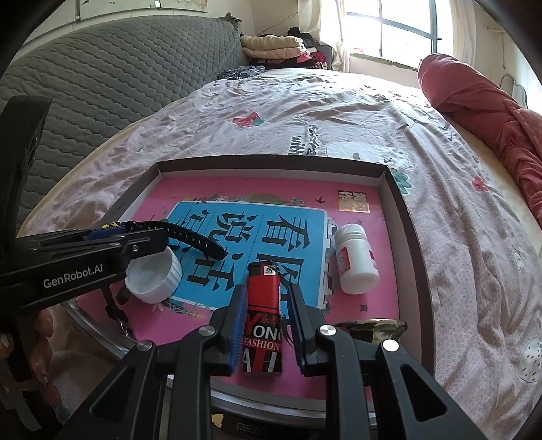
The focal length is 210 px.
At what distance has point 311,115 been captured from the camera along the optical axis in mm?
407

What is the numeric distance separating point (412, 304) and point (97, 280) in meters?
0.18

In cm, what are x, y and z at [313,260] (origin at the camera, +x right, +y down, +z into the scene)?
(3.2, 3.1, 15.6)

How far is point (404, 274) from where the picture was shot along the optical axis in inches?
5.04

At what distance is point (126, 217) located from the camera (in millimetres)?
213

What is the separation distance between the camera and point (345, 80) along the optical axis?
80.5 cm

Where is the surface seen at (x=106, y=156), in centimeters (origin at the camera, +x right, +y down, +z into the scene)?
(-38.6, -16.0, 36.5)

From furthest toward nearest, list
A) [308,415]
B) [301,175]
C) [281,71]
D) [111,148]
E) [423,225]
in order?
[281,71]
[111,148]
[301,175]
[423,225]
[308,415]

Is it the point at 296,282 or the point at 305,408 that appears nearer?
the point at 305,408

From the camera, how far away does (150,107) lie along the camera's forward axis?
2.238 feet

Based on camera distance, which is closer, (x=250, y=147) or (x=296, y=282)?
(x=296, y=282)

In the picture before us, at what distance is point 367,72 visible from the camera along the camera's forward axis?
6.156ft

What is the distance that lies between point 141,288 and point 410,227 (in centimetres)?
21.4

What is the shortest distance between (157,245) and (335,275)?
0.14 m

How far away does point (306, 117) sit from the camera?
40.2cm

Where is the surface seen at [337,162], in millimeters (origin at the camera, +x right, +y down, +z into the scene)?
(71, -63, 212)

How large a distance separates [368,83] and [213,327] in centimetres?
112.1

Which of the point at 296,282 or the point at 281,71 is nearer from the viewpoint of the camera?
the point at 296,282

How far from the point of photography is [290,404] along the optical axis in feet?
0.28

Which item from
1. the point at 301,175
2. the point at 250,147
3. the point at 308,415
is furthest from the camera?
the point at 250,147

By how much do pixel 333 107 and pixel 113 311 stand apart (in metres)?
0.51

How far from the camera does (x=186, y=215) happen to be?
8.28 inches

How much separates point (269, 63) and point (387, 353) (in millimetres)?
1890
